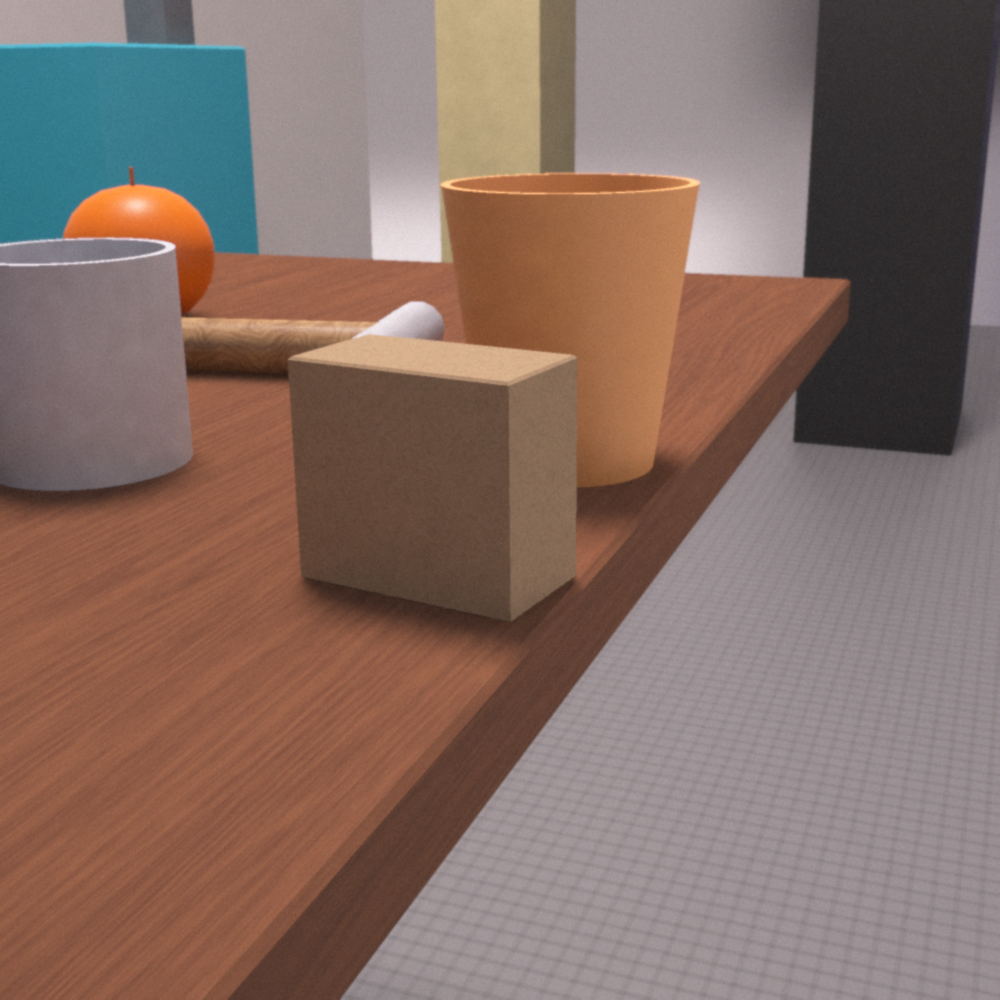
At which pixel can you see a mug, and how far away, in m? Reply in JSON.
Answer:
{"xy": [91, 364], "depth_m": 0.438}

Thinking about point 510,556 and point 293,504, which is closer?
point 510,556

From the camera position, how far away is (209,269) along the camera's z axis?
2.417 ft

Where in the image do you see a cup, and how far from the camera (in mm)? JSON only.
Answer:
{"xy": [580, 292], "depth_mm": 416}

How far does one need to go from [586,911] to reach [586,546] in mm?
1116

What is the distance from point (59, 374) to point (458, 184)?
0.149m

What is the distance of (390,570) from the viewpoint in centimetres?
35.0

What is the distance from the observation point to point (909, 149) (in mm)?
2899

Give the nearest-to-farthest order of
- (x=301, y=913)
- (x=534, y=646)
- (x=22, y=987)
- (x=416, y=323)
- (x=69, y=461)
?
(x=22, y=987), (x=301, y=913), (x=534, y=646), (x=69, y=461), (x=416, y=323)

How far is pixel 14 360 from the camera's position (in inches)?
17.17

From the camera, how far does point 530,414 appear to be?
1.077ft

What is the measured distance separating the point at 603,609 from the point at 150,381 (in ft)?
0.593

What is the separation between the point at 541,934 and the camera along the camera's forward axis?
1.381m

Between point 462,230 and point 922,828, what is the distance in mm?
1336

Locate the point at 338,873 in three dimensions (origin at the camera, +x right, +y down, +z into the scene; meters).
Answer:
(-0.029, 0.067, 0.236)

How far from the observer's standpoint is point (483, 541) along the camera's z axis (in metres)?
0.333

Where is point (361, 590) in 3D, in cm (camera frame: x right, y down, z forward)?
(-3.8, 2.5, 35.8)

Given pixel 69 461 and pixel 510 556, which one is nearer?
pixel 510 556

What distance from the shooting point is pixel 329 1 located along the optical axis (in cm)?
552.5
